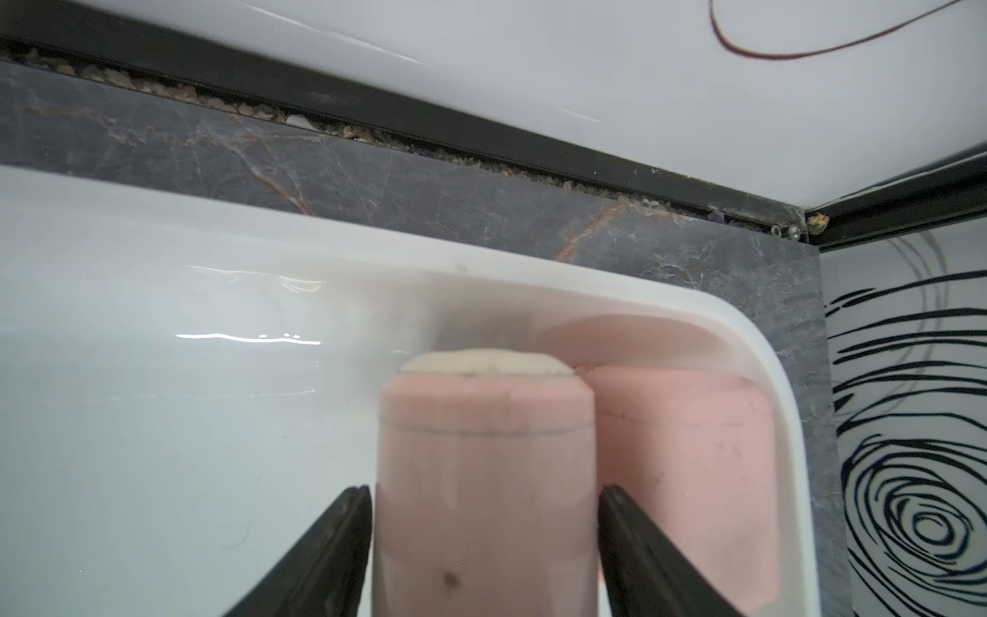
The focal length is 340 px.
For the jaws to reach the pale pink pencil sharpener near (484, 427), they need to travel 0.0 cm left, 3.4 cm up and 0.7 cm back.
